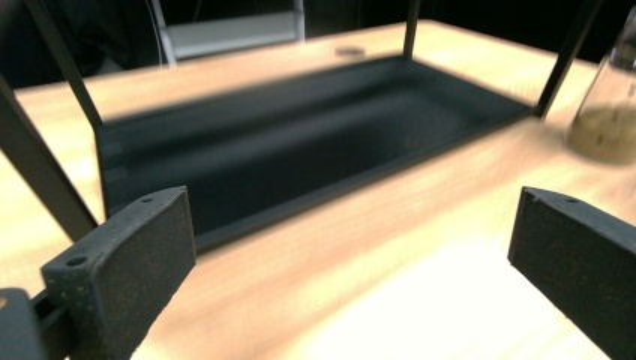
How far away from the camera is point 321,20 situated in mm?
1705

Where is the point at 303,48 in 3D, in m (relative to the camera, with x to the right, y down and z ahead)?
(-0.022, -0.202, 0.496)

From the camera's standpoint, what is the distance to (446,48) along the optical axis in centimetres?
48.7

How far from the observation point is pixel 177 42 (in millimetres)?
1503

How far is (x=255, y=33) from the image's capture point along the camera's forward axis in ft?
5.272

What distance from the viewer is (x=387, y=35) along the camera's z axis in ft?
1.807

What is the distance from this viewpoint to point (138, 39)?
151.7 cm

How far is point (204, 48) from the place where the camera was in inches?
61.08

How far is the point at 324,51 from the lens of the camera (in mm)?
484

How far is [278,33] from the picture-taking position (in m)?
1.645
